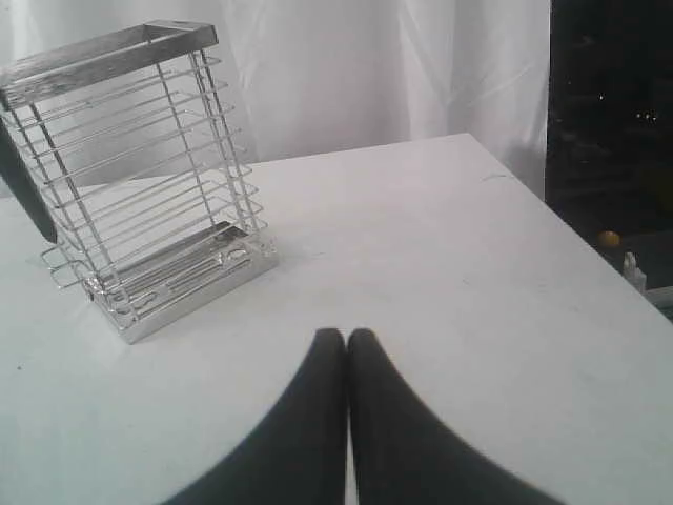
Operator: Of the two, the spot at 332,157 and the spot at 198,314, which is closest to the camera?
A. the spot at 198,314
B. the spot at 332,157
Robot: A. the spot at 198,314
Operator: Find the distance between the spot at 404,187 and the camera.
A. 300 millimetres
B. 433 millimetres
C. 625 millimetres
Robot: C. 625 millimetres
Operator: Which is nearest the camera out of the spot at 260,82 and the spot at 221,257?
A. the spot at 221,257
B. the spot at 260,82
Robot: A. the spot at 221,257
Operator: What's the distance to the spot at 178,44 from the camera position?
A. 255 millimetres
B. 364 millimetres
Robot: B. 364 millimetres
Operator: How far does the spot at 227,36 lie from the point of view of this shot?
A. 670 millimetres
B. 1404 millimetres
Robot: A. 670 millimetres
